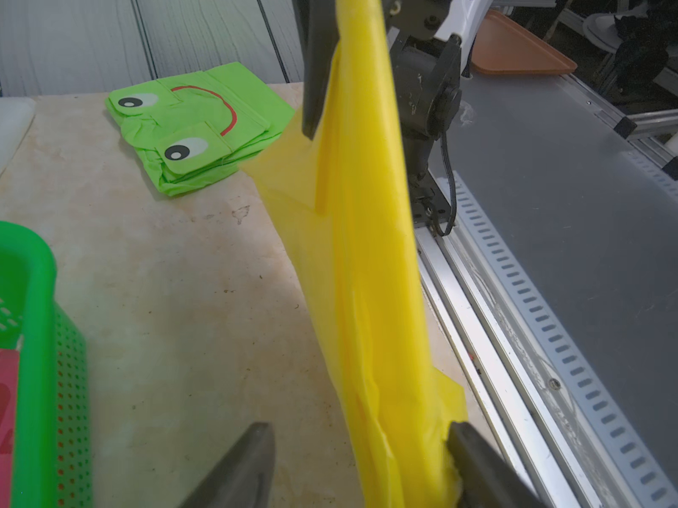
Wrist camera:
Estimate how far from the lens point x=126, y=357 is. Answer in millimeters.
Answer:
251
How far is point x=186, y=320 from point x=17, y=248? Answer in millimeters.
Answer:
120
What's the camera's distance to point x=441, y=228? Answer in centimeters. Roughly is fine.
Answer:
35
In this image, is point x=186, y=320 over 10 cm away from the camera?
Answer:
Yes.
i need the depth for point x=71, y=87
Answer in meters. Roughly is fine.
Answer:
0.49
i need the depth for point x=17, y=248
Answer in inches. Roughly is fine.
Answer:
8
